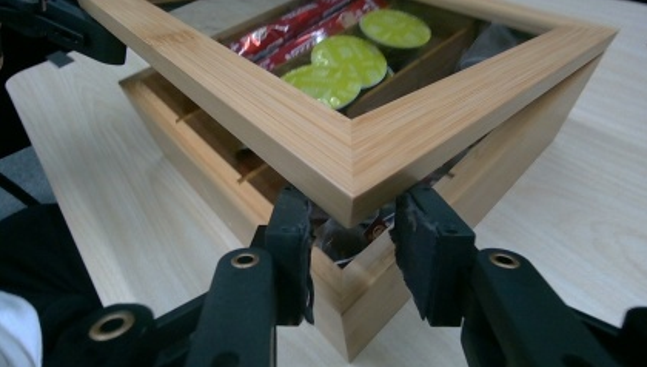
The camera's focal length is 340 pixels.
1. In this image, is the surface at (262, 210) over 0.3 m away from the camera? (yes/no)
No
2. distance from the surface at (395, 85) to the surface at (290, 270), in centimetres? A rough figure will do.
16 cm
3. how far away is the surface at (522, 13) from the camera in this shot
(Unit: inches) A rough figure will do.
9 in
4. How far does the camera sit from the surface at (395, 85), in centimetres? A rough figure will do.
21 cm
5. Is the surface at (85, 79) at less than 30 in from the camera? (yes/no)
Yes
